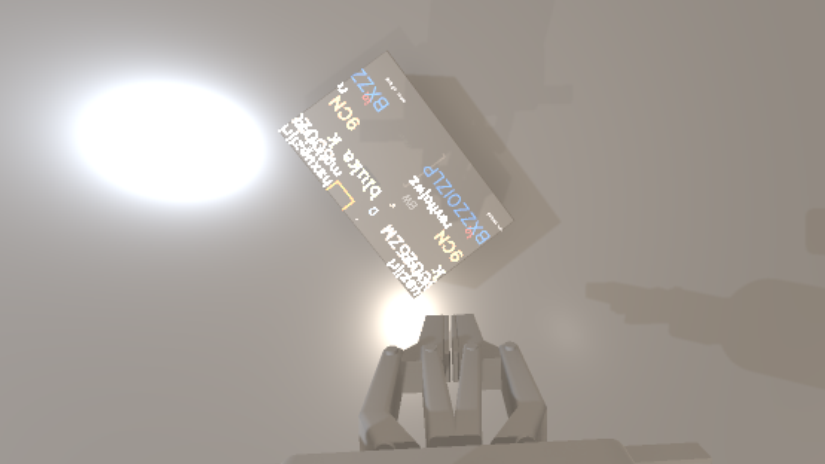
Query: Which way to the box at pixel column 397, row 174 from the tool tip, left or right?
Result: It's left for the box at pixel column 397, row 174.
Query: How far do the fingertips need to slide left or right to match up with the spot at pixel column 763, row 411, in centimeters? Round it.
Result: About 32 cm right.
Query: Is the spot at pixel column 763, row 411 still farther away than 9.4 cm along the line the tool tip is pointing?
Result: yes
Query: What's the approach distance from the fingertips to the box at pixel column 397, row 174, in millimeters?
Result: About 82 mm, forward only.
